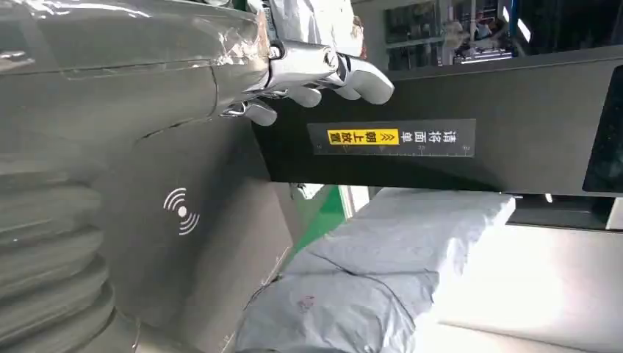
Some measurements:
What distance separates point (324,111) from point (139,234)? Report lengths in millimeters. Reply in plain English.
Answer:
distance from point (324,111) to point (139,234) is roughly 243 millimeters
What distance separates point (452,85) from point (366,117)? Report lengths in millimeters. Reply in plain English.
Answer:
distance from point (452,85) to point (366,117) is roughly 100 millimeters
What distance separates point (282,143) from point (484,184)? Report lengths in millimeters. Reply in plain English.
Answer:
distance from point (282,143) to point (484,184) is roughly 263 millimeters
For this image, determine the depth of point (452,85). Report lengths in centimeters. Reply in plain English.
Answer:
The distance from the camera to point (452,85) is 32.2 centimeters.
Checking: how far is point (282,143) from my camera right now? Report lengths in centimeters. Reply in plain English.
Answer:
Seen from the camera, point (282,143) lies at a depth of 44.3 centimeters.
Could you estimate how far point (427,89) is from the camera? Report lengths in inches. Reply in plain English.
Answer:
Point (427,89) is at a depth of 13.1 inches.
